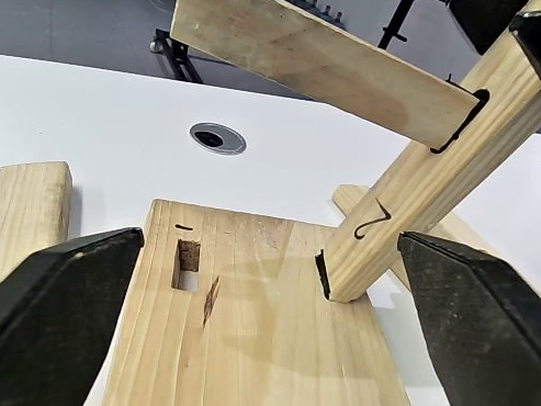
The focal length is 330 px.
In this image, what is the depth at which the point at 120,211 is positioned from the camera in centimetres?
23.1

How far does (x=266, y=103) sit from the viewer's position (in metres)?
0.45

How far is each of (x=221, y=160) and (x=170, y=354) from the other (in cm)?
20.2

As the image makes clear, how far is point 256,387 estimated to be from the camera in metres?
0.14

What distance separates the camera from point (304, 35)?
11.6cm

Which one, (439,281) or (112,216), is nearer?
(439,281)

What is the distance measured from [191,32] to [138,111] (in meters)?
0.25

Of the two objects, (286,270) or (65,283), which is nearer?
(65,283)

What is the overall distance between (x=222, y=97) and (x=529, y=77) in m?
0.35

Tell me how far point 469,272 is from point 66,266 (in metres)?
0.08

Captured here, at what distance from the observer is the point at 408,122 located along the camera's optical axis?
14.2 cm

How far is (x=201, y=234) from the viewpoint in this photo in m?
0.20

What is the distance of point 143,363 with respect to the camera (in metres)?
0.14

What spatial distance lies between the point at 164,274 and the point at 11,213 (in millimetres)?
88

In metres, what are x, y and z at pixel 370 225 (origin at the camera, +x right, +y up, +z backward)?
(0.055, -0.013, -0.181)

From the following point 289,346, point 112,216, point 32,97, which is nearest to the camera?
point 289,346

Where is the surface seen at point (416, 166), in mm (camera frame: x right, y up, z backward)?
(72, 18, -162)

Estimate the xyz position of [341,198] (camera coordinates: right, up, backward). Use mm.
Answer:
(68, 4, -312)

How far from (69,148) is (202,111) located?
0.502ft

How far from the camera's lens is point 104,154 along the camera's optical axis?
27.2 centimetres

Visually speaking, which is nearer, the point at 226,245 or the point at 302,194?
the point at 226,245

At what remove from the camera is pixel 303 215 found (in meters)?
0.29

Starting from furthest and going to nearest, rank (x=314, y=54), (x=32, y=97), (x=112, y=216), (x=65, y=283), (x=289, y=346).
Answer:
(x=32, y=97)
(x=112, y=216)
(x=289, y=346)
(x=314, y=54)
(x=65, y=283)
